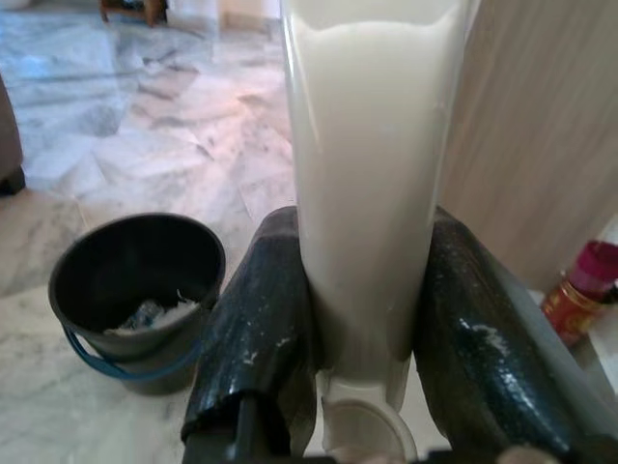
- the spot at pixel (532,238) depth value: 97.3 cm.
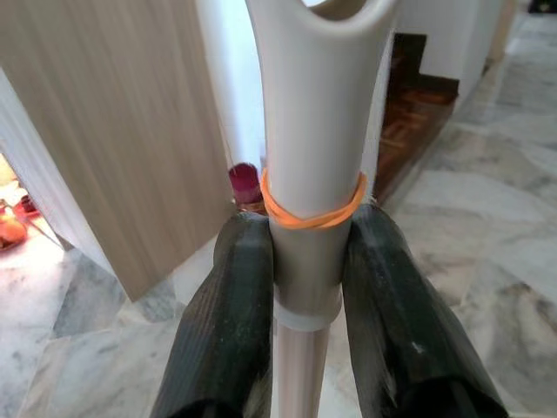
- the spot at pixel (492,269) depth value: 104.6 cm.
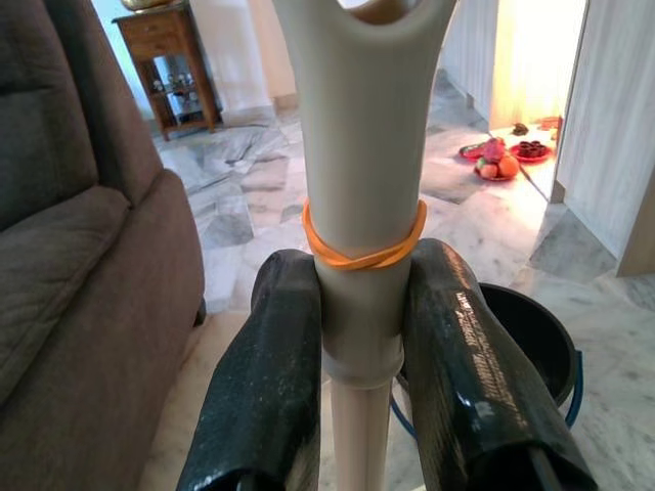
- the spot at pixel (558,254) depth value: 121.1 cm.
